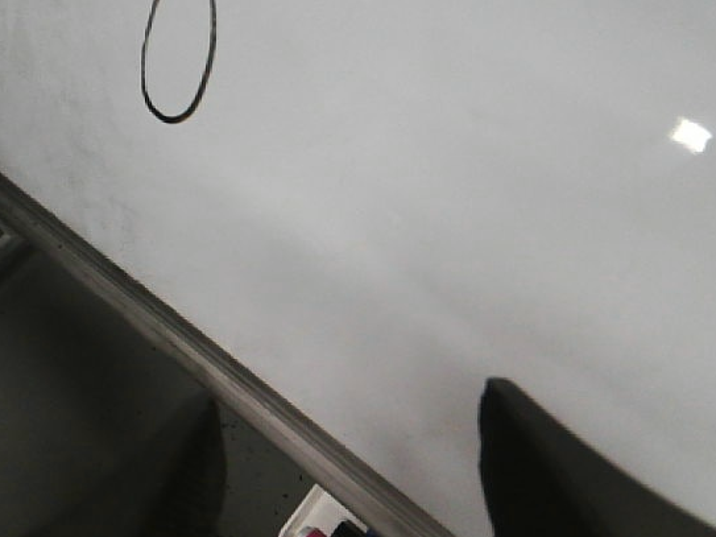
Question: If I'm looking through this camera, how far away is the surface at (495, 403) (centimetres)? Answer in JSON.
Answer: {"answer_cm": 10.6}

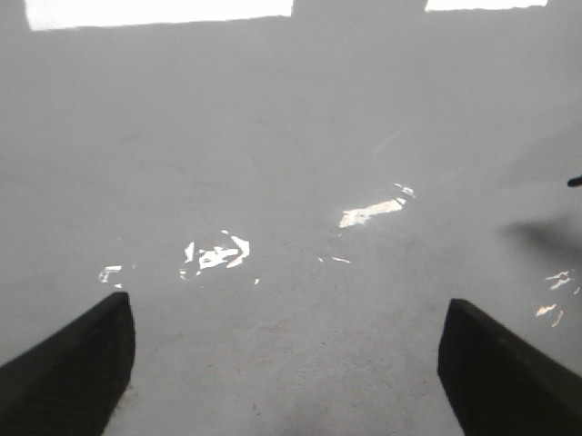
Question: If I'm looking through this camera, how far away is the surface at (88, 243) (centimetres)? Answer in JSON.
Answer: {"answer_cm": 16.6}

